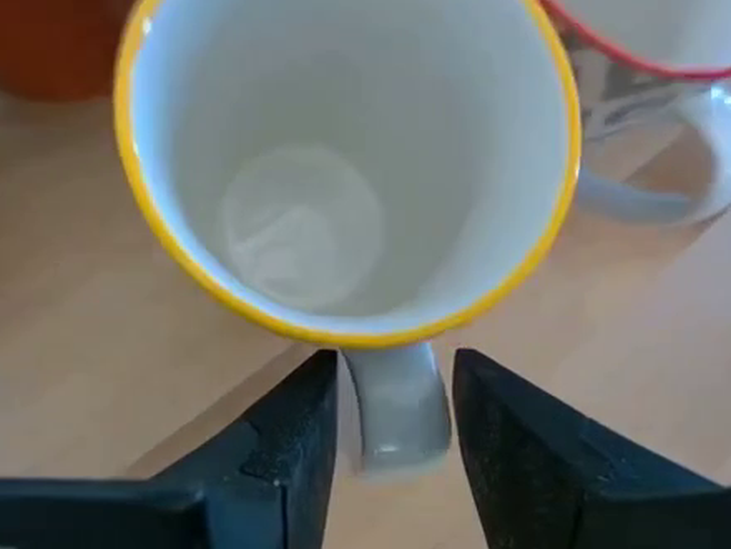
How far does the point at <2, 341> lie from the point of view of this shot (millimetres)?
167 millimetres
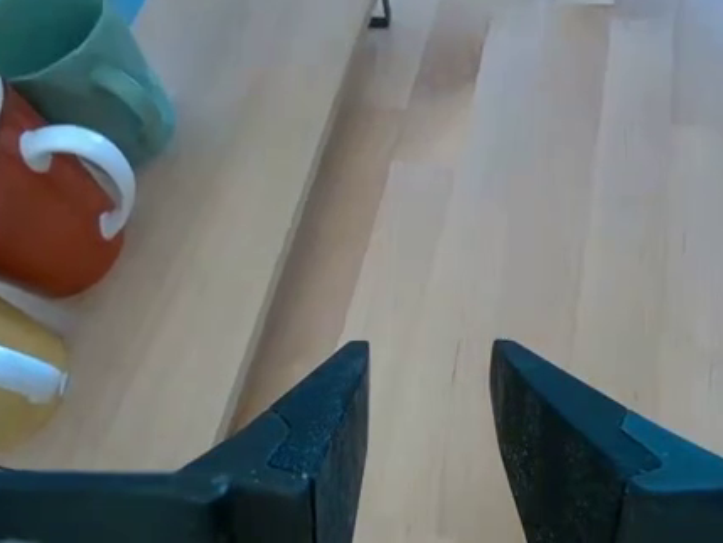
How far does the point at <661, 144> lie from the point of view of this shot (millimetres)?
362 millimetres
